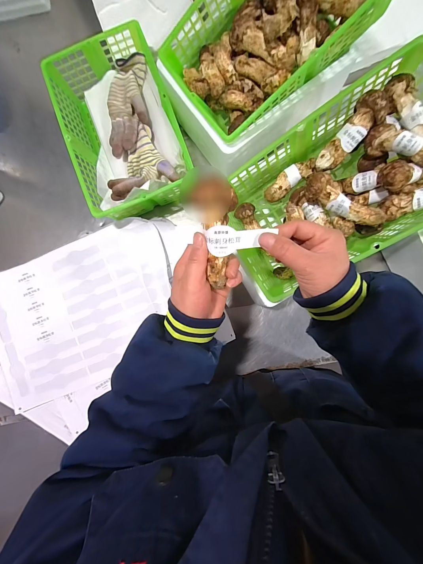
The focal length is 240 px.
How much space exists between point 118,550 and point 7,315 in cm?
60.6

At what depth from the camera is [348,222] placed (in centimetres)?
37.3

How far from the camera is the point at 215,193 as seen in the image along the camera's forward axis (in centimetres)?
22.9

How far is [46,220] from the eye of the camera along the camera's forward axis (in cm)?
59.4

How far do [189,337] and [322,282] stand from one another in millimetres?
151

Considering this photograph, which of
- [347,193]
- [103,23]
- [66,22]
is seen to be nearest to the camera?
[347,193]

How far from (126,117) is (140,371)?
505 mm

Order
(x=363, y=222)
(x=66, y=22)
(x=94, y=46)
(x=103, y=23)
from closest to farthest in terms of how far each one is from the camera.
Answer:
(x=363, y=222)
(x=94, y=46)
(x=103, y=23)
(x=66, y=22)

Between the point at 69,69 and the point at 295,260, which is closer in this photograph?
the point at 295,260

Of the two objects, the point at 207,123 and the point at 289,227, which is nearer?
the point at 289,227

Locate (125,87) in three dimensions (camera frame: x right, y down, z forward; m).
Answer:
(-0.178, -0.406, 0.503)

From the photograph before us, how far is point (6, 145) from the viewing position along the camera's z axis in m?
0.611

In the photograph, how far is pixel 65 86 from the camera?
1.724ft

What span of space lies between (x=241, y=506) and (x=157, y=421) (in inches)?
5.92

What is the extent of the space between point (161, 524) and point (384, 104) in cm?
50.5

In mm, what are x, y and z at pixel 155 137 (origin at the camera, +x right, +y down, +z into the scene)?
(-119, -308, 516)

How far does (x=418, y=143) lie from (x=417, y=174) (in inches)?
1.71

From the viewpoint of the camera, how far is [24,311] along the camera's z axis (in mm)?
569

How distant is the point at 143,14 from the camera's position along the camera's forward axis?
0.534 metres

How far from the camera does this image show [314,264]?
0.776ft

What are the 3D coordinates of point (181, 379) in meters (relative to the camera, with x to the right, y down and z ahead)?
(-0.033, 0.105, 0.262)

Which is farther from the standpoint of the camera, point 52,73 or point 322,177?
point 52,73

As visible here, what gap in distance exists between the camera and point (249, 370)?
53.1cm
